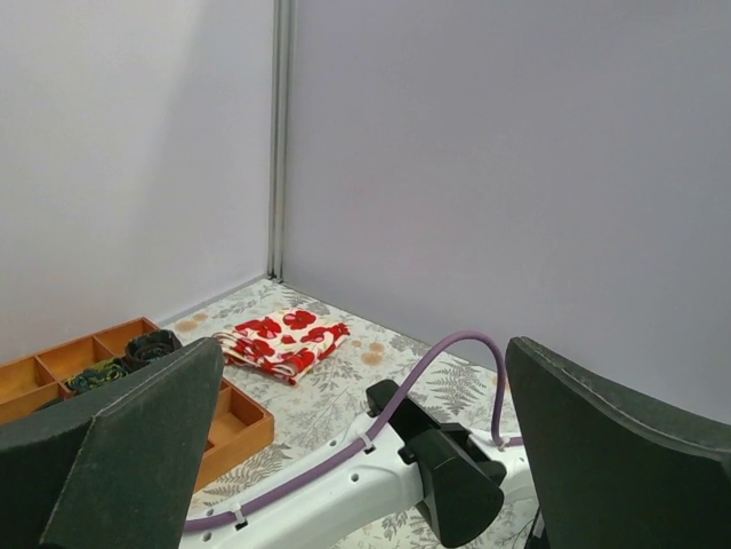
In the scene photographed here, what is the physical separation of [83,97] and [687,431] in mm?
826

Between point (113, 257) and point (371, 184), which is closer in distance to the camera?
point (113, 257)

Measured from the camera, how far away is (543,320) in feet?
2.910

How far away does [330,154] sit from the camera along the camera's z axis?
1.017 metres

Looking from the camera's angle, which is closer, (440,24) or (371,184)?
(440,24)

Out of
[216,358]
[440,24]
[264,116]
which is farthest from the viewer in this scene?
[264,116]

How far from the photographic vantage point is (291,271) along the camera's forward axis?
46.74 inches

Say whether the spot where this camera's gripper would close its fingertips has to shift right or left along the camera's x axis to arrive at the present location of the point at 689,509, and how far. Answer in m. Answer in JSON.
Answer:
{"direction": "right", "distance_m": 0.043}

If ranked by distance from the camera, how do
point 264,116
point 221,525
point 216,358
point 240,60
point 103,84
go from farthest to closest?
1. point 264,116
2. point 240,60
3. point 103,84
4. point 221,525
5. point 216,358

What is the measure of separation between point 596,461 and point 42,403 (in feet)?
2.528

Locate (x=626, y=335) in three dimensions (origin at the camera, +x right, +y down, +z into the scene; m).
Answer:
(0.440, 0.103, 0.815)

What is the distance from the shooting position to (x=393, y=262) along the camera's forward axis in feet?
3.347

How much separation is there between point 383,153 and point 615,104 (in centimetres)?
40.9

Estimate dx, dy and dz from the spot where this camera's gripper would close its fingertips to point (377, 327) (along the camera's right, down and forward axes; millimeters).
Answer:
(24, 87, 847)

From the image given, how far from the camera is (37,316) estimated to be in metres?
0.743

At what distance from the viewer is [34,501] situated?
2.62 inches

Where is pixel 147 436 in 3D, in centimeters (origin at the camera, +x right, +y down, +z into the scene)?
(-4.4, 3.3, 9.9)

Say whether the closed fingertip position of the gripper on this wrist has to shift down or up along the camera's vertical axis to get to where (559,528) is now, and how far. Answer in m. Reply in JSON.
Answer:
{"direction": "down", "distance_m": 0.037}

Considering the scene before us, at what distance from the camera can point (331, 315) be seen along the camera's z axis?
1024mm

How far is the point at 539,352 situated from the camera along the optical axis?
0.409ft

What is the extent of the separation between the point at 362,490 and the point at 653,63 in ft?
2.264

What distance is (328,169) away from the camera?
103.3cm

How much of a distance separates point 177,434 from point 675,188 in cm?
79.3

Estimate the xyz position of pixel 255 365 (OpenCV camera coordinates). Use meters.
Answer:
(-0.182, 0.150, 0.814)

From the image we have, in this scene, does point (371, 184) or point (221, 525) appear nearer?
point (221, 525)

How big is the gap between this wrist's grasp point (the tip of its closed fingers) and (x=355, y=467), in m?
0.216

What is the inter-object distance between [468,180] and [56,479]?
859 millimetres
